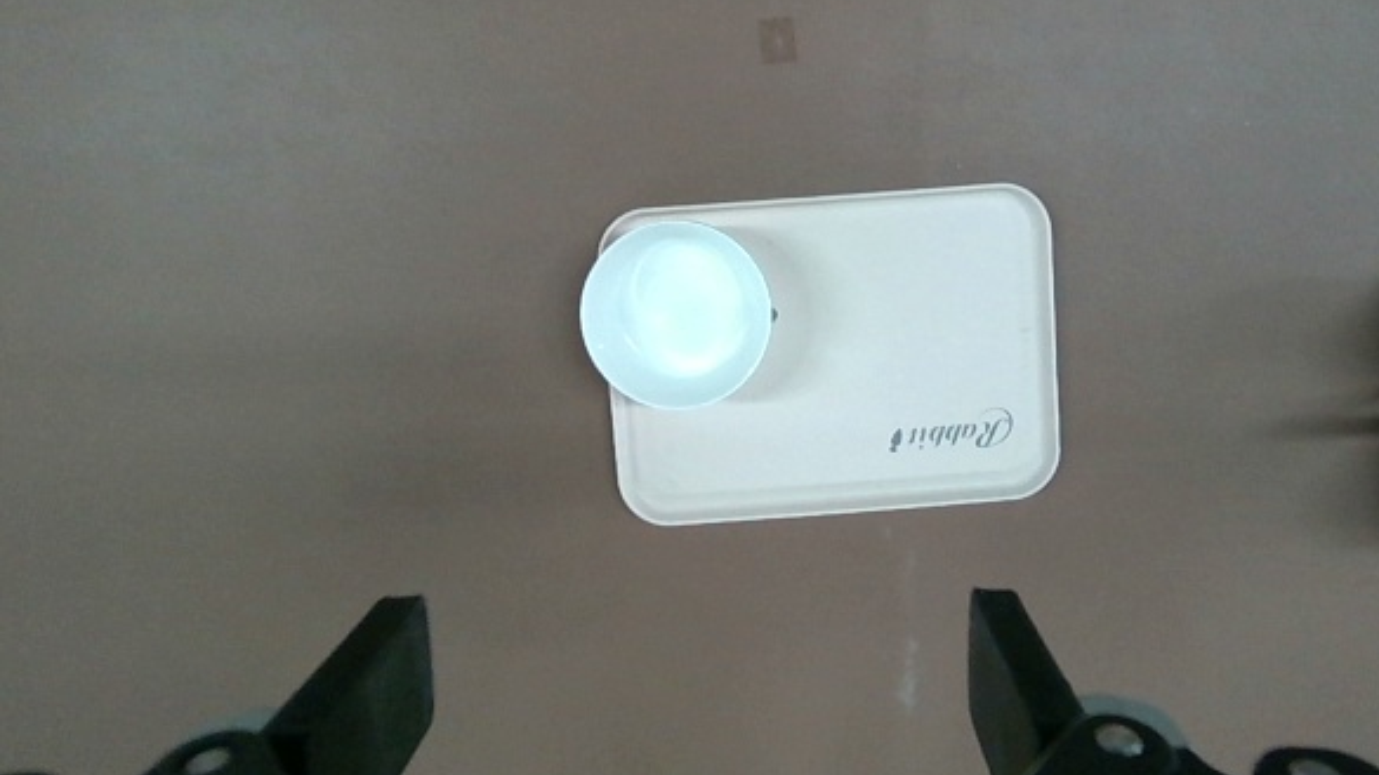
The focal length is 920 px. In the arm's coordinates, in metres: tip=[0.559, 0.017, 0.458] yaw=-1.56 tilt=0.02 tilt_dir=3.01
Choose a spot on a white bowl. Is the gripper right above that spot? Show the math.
White bowl: pixel (677, 314)
Where the gripper would land: (748, 290)
Gap right in the picture ~ -0.047 m
Gap up in the picture ~ -0.017 m
Picture right, in the arm's axes = (cos(yaw), sin(yaw)) = (cos(-1.56), sin(-1.56)) = (0.011, -1.000)
Picture up, in the arm's axes = (-sin(yaw), cos(yaw)) = (1.000, 0.011)
Move = gap right * picture right + gap up * picture up = -0.047 * (0.011, -1.000) + (-0.017) * (1.000, 0.011) = (-0.018, 0.047) m
New position = tip + move = (0.559, 0.017) + (-0.018, 0.047) = (0.541, 0.064) m
Distance to move = sqrt((-0.018)**2 + 0.047**2) = 0.050 m
Lined up (within 0.02 m)? 0.050 >= 0.02, so no
